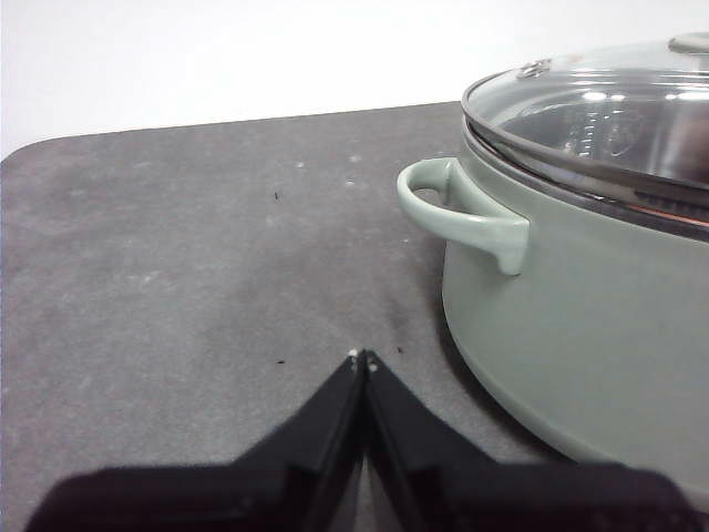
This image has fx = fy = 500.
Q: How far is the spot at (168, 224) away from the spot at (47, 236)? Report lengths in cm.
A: Roughly 11 cm
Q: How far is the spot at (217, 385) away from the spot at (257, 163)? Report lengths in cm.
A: Roughly 36 cm
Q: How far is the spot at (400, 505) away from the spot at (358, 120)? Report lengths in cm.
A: Roughly 68 cm
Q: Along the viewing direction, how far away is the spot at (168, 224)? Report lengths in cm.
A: Roughly 47 cm
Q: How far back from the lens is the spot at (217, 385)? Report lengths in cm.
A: Roughly 29 cm
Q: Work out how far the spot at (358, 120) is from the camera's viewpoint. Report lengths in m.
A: Roughly 0.71 m
